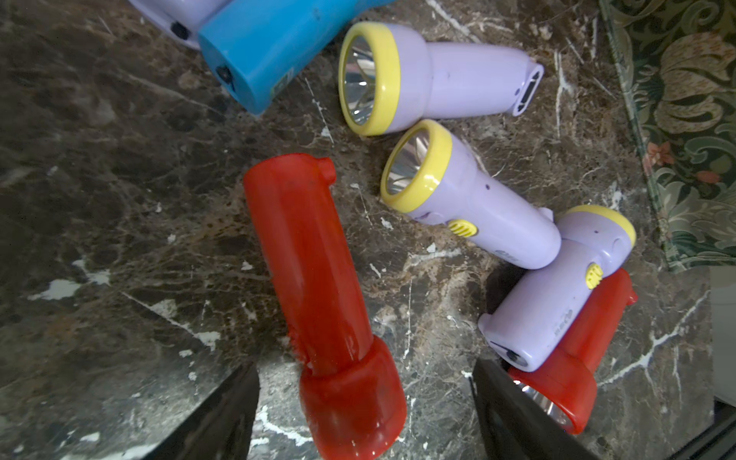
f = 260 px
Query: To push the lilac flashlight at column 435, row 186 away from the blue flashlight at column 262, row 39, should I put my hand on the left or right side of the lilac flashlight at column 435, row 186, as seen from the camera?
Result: Left
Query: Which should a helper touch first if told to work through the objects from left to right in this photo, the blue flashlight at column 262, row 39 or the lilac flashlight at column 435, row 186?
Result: The blue flashlight
